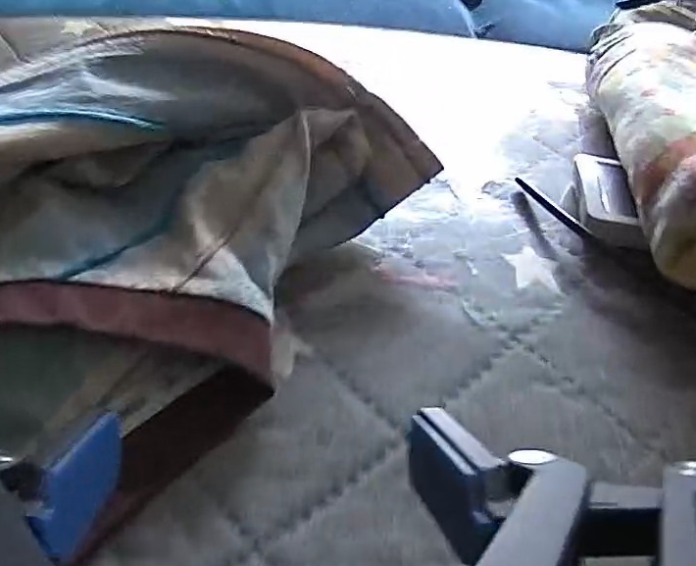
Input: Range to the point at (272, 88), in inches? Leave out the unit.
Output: 9.0
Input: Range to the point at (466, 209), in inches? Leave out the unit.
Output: 10.9
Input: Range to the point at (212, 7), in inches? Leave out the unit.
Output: 44.3
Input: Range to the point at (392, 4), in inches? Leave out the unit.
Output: 47.3
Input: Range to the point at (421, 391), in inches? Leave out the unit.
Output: 8.4
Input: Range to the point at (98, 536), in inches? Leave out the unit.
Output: 6.6
